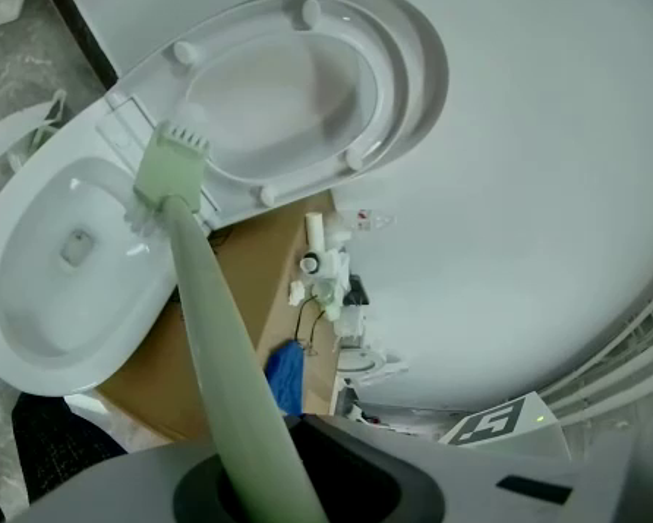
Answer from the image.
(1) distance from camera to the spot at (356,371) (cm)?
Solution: 126.5 cm.
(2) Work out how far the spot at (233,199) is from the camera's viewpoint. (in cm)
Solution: 49.8 cm.
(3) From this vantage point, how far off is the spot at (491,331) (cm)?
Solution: 118.9 cm.
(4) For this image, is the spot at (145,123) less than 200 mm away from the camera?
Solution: No.
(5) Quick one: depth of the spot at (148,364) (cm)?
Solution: 33.4 cm.
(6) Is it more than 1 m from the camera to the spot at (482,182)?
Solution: No.
